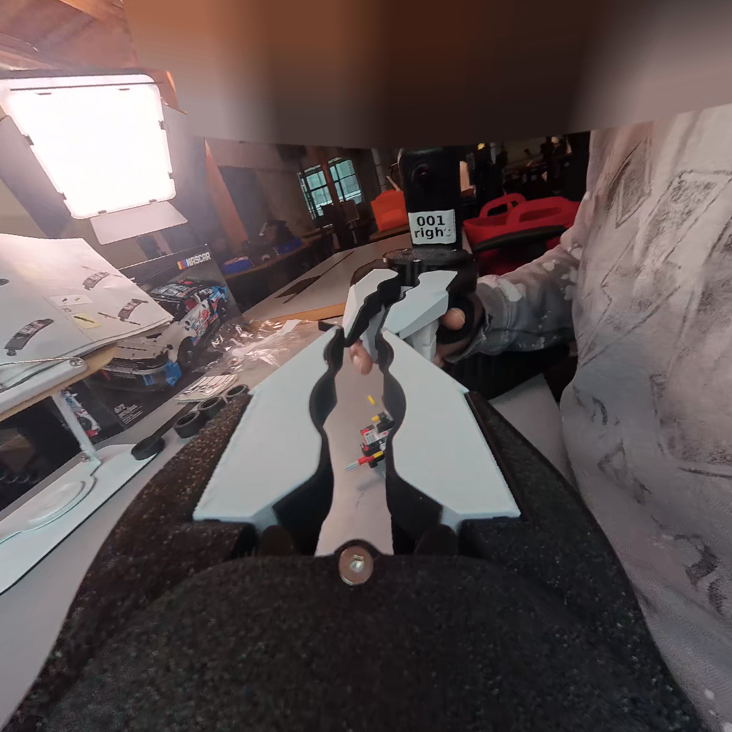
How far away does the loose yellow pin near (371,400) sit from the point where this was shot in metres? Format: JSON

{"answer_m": 0.427}

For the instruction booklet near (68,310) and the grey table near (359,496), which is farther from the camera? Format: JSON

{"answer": "instruction booklet"}

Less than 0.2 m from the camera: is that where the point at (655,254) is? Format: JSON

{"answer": true}

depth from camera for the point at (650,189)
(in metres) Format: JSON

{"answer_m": 0.148}

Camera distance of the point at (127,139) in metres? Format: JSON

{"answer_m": 0.567}

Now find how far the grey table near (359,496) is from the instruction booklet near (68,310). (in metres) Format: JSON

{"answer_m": 0.471}

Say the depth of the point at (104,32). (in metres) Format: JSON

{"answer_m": 3.263}

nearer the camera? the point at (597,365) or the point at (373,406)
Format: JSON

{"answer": "point at (597,365)"}

